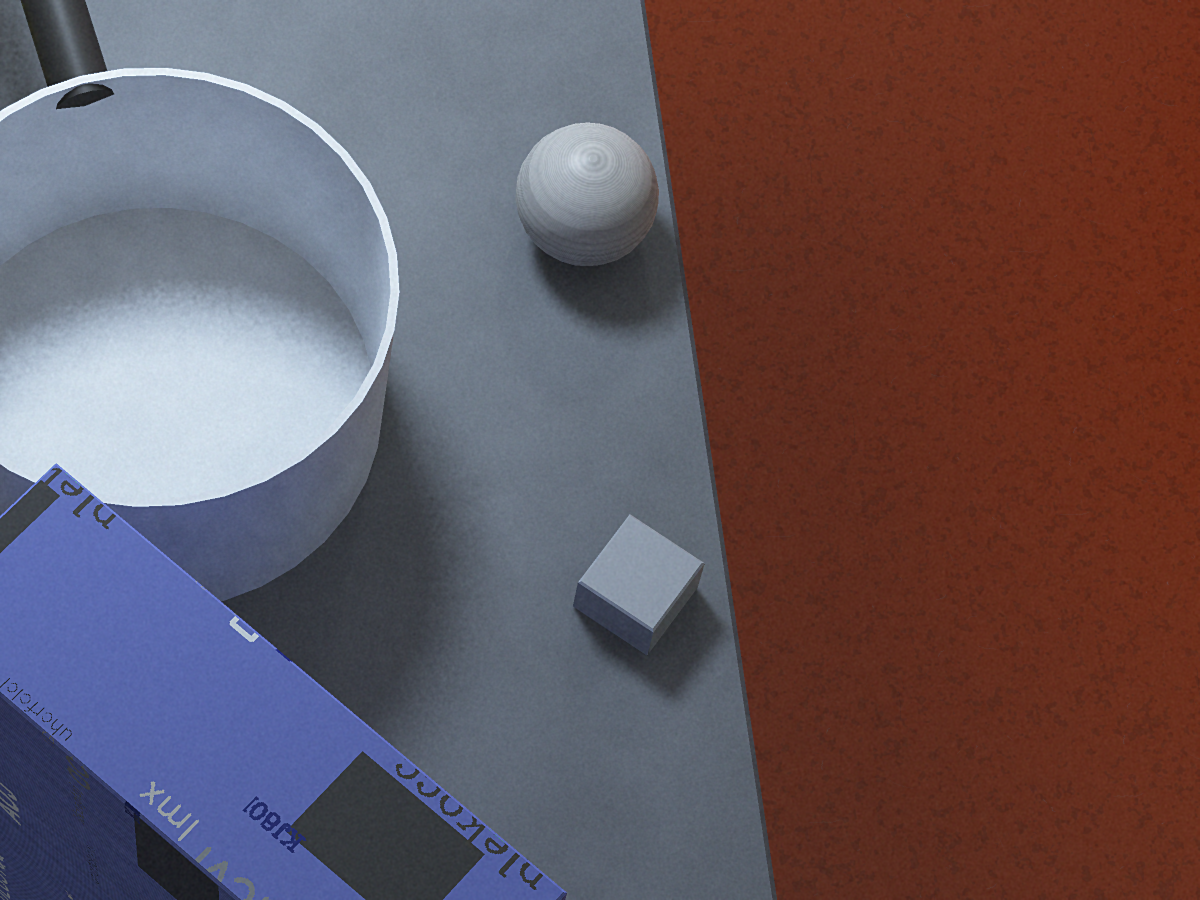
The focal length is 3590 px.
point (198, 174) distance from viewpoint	1.32 m.
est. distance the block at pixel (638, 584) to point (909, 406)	1.02 m.
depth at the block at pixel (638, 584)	1.27 m.
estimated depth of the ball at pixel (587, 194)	1.31 m.
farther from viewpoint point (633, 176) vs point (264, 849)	Point (633, 176).
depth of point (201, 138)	1.30 m.
